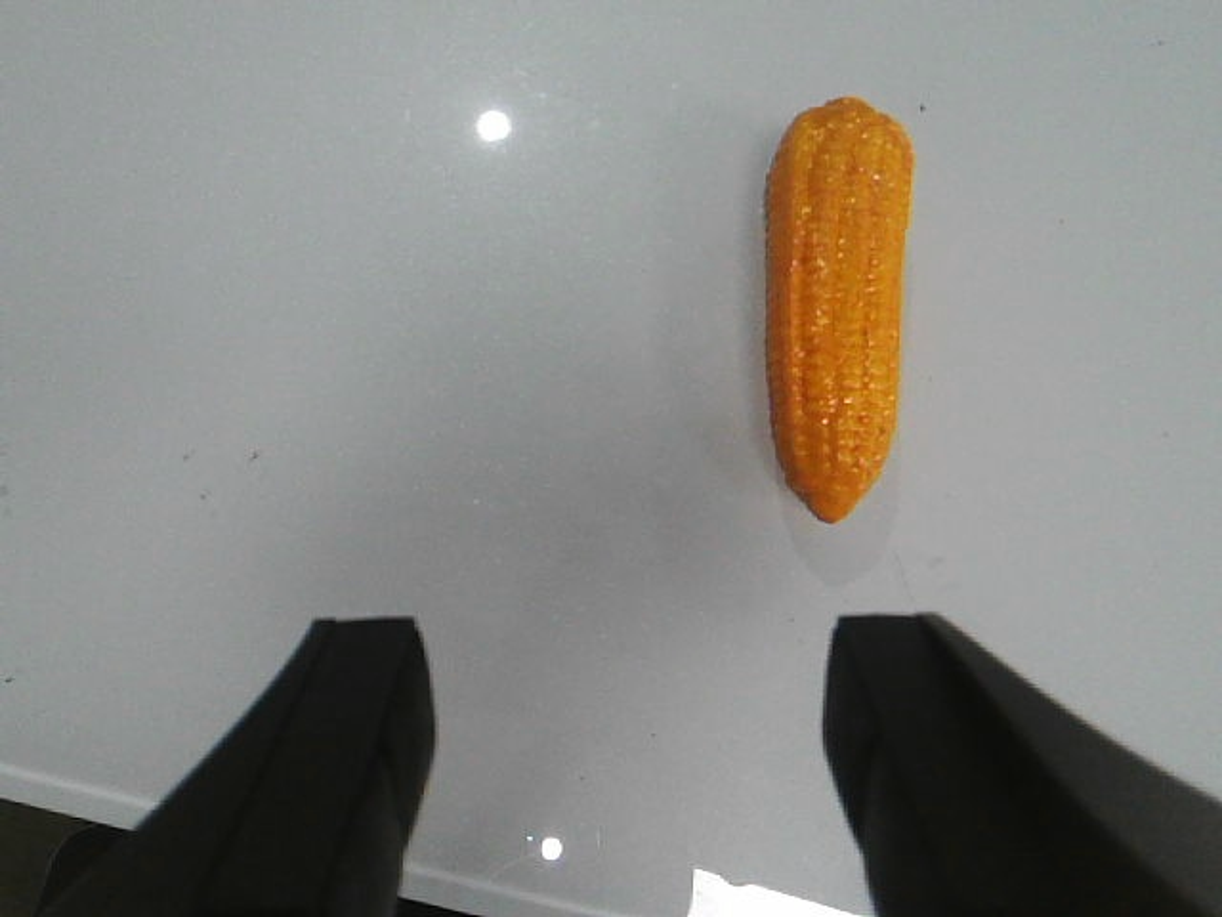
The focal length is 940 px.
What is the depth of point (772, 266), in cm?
30.7
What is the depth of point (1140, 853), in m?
0.068
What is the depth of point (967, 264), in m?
0.334
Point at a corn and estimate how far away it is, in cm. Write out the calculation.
Position in the image: (842, 167)
Endpoints: (818, 516), (844, 98)
Apparent size = √((844 − 818)² + (516 − 98)²) = 419 px
Actual size ≈ 13.6 cm
Distance from the camera = focal length × actual size / apparent size = 940 × 13.6 / 419 = 30.5 cm
